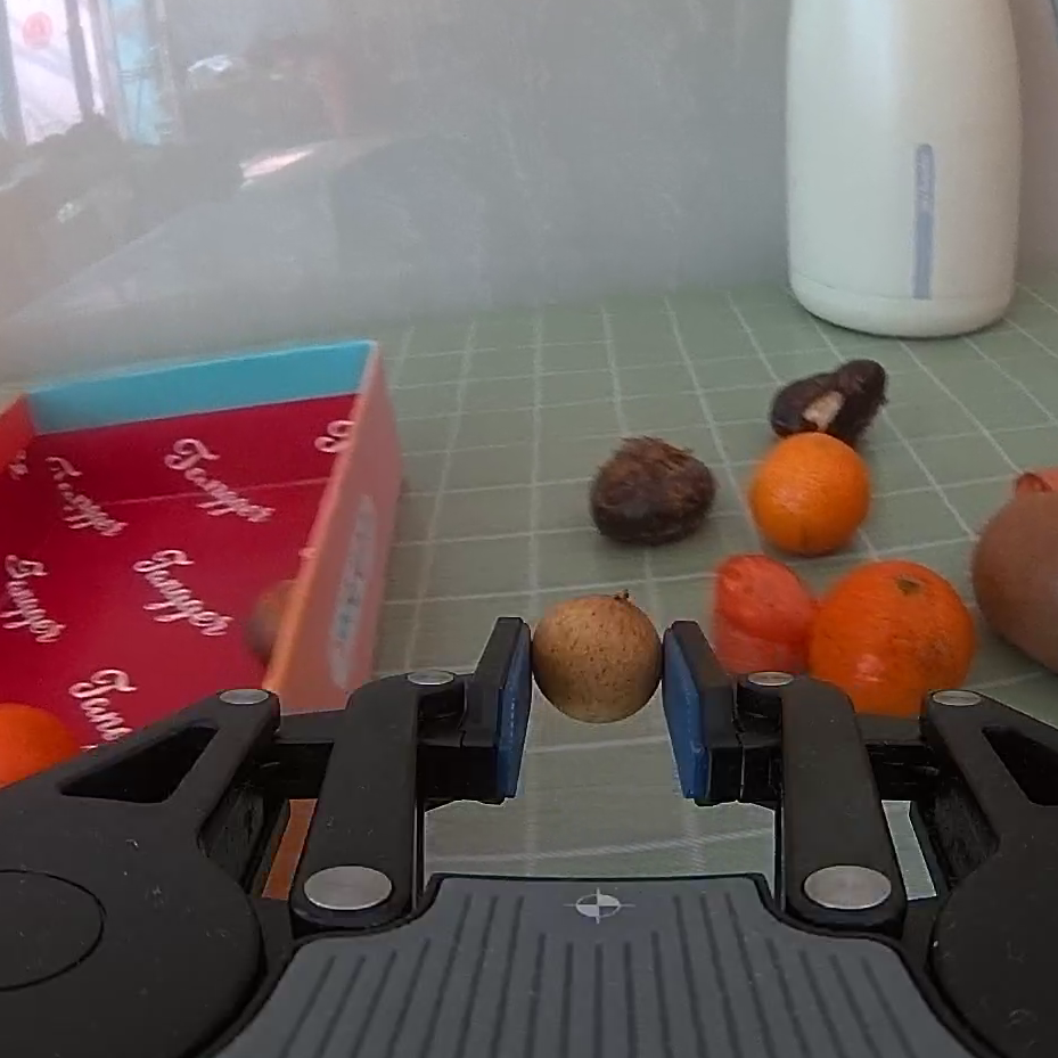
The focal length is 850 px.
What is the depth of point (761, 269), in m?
0.505
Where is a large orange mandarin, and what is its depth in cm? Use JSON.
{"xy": [7, 743], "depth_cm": 15.3}
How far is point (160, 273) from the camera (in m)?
0.494
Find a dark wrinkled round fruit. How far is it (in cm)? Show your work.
Pixel: (653, 491)
Endpoints: (597, 472), (704, 519)
Span in the image = √((704 − 597)² + (519 − 472)²) = 117 px
Physical span ≈ 3.7 cm
Distance from the camera = focal length × physical span / span in the image = 850 × 3.7 / 117 = 26.9 cm
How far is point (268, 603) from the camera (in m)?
0.212
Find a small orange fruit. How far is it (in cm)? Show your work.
Pixel: (811, 491)
Endpoints: (759, 469), (862, 520)
Span in the image = √((862 − 759)² + (520 − 469)²) = 115 px
Physical span ≈ 3.5 cm
Distance from the camera = focal length × physical span / span in the image = 850 × 3.5 / 115 = 25.9 cm
